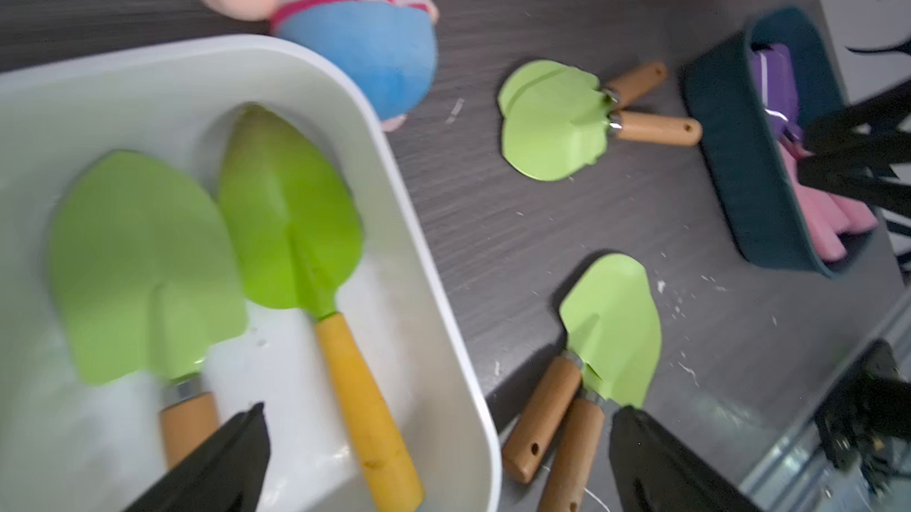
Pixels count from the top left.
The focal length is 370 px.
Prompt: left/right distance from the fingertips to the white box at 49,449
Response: 15.5 centimetres to the left.

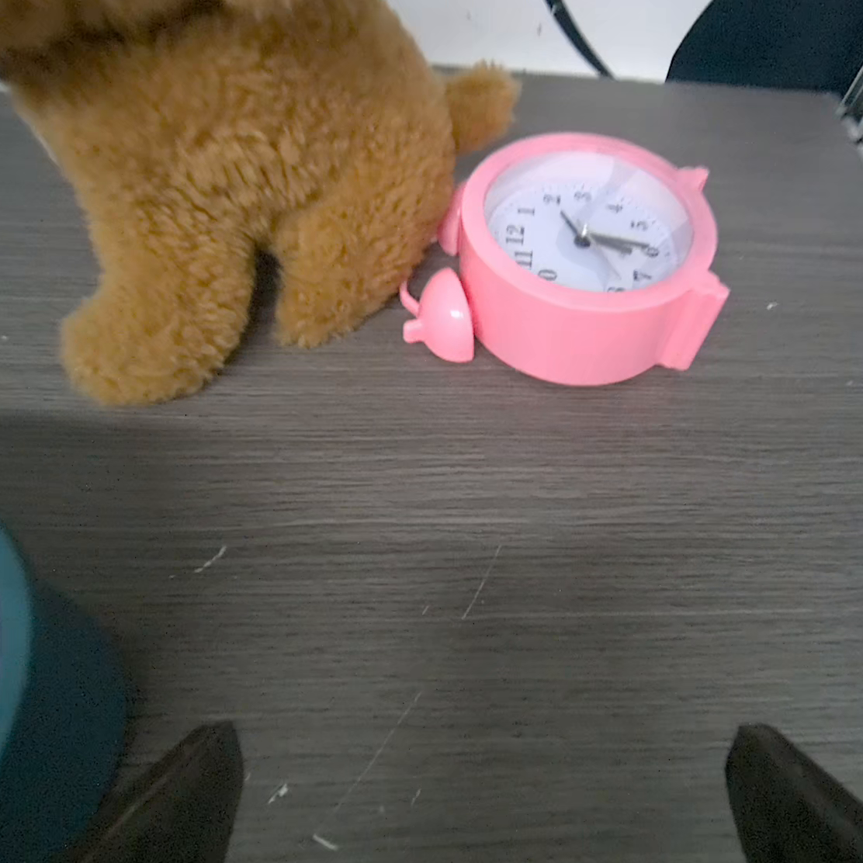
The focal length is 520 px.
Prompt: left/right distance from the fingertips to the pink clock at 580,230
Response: 3.3 centimetres to the right.

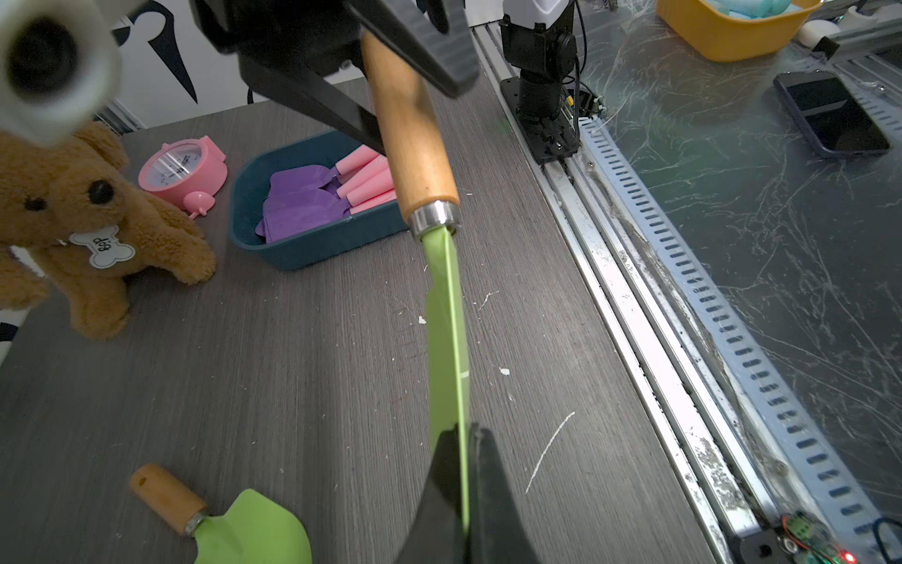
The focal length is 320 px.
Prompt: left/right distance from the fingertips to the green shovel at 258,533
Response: 16.8 centimetres to the left.

